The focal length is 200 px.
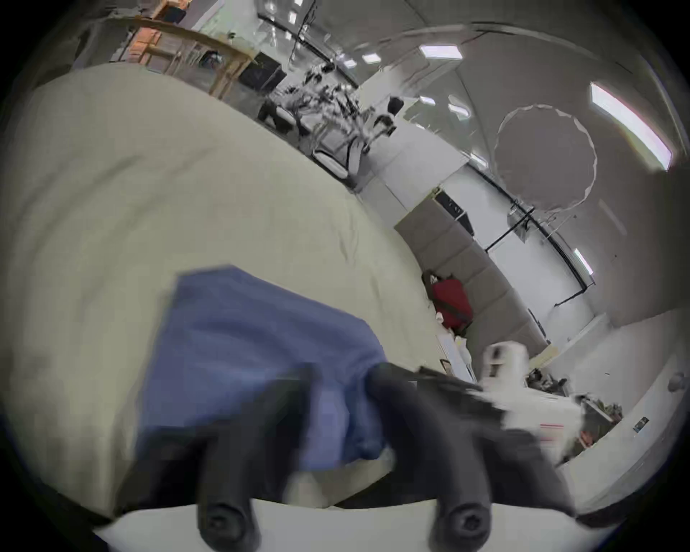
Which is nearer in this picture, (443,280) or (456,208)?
(443,280)

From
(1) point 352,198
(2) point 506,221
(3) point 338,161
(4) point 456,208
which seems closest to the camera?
(1) point 352,198

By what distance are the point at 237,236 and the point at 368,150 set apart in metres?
2.678

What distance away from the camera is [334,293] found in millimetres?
360

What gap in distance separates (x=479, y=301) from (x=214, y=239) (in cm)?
97.5

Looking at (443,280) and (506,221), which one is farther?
(506,221)

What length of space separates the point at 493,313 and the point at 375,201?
8.989 ft

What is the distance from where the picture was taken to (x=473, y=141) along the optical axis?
6.071m

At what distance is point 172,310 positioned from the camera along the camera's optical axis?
137 mm

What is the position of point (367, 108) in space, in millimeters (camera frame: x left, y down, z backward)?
(-591, -4537, -4269)

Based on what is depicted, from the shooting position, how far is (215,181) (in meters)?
0.289

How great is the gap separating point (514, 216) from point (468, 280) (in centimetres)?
700.6

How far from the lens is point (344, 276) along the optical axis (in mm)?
425

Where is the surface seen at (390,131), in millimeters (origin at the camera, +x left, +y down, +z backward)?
(-563, -1807, -2087)

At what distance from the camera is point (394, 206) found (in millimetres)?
2876

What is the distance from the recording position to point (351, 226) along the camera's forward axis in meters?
0.683

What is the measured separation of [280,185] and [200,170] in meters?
0.226

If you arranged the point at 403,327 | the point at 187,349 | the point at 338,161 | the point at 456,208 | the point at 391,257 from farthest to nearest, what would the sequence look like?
the point at 456,208, the point at 338,161, the point at 391,257, the point at 403,327, the point at 187,349

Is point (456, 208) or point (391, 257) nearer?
point (391, 257)

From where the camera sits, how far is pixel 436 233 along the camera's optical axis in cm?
109.1

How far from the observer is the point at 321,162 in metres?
2.189

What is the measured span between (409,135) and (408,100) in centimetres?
70.8

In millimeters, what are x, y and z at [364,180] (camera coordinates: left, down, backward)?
(-335, -1691, -3332)
